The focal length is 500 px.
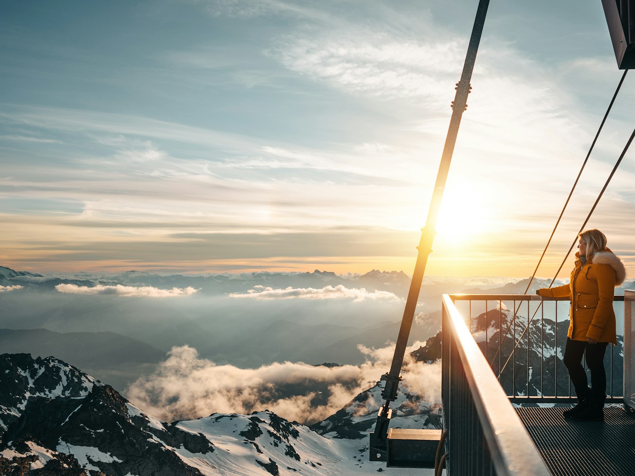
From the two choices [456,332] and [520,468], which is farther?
[456,332]

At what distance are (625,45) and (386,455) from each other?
712 cm

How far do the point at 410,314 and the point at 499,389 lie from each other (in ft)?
31.4

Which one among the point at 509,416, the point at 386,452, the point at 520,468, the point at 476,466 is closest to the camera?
the point at 520,468

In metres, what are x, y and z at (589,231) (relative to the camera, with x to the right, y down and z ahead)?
(2.89, -0.07, 5.12)

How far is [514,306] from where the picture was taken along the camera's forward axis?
7.61 meters

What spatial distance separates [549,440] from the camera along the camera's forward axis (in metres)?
4.62

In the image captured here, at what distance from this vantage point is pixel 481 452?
1.62 meters

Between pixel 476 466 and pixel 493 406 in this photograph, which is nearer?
pixel 493 406

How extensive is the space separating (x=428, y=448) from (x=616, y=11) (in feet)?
23.3

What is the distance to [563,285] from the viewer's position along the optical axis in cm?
563

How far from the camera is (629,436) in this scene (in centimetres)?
458

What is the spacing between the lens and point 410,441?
8.14 metres

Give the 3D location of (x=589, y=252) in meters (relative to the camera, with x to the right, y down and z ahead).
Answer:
(2.86, 0.16, 5.05)

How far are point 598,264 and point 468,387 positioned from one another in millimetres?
3676

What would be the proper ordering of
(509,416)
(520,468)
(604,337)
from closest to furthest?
(520,468) < (509,416) < (604,337)

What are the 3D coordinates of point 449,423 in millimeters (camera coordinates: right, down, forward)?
(1045, 1452, 3860)

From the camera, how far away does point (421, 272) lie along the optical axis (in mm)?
10350

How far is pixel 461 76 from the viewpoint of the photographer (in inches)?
376

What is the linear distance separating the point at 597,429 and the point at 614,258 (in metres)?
1.73

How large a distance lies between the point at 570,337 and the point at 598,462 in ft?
4.76

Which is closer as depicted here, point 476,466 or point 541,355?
point 476,466

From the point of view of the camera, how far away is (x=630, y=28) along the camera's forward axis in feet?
20.3
